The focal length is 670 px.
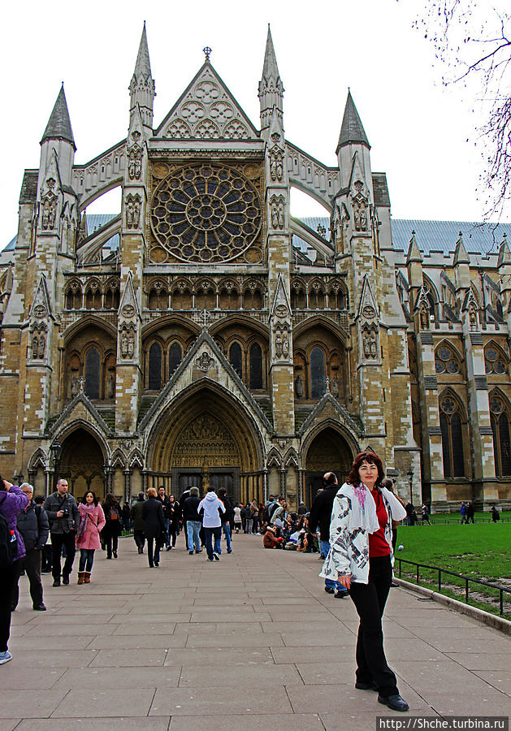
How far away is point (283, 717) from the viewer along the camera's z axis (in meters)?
4.48

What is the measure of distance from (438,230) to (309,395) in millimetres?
31318

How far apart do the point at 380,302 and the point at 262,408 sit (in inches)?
306

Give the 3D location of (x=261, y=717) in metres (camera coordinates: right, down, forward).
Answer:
(0.04, 2.38, 4.49)

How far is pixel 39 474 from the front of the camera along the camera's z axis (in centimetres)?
2770

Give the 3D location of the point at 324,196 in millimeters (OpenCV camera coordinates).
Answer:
(3452, -8428, 33250)

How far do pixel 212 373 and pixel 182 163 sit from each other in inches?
448

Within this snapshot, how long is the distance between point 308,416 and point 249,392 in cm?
278

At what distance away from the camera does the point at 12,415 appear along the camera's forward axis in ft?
100

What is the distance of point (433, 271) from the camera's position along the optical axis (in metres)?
49.9

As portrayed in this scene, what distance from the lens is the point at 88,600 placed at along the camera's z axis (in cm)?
972

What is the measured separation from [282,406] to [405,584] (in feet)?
58.6

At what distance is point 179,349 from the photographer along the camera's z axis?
102 feet

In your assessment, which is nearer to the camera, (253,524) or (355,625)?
(355,625)

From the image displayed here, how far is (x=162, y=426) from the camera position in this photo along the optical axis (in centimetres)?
2873

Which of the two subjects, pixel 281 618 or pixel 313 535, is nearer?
pixel 281 618

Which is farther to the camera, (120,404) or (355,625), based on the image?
(120,404)

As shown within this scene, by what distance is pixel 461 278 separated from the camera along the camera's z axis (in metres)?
45.7

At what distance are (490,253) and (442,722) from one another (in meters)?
53.5

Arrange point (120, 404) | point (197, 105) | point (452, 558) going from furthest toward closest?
point (197, 105), point (120, 404), point (452, 558)

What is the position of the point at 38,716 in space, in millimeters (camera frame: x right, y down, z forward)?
(-1474, 2388, 4520)

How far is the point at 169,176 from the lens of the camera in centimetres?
3303

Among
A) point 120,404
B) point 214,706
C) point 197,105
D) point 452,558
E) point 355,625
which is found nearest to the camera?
point 214,706
